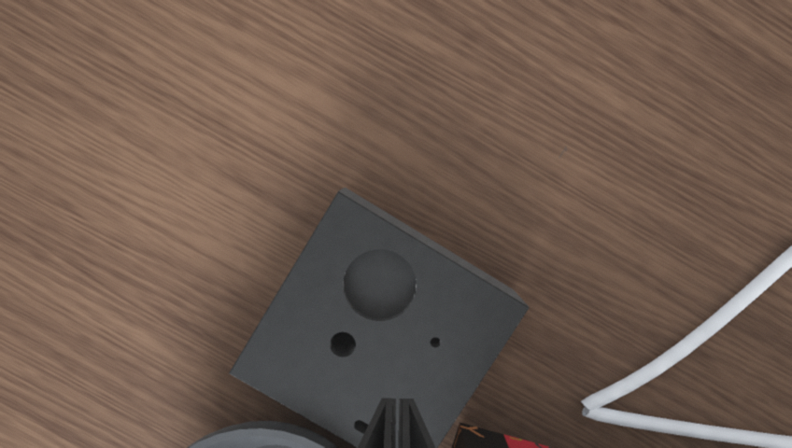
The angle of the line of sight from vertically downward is 6°.
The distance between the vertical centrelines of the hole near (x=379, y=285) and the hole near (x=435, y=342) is 3.1 cm.
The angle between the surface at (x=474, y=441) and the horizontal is 90°.
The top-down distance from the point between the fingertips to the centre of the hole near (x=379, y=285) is 3.5 cm.
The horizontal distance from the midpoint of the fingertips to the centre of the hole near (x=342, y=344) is 2.3 cm.
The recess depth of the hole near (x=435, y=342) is 0.4 cm.
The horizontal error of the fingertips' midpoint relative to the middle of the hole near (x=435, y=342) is 1.9 cm.
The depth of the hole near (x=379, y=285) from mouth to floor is 0.3 cm.
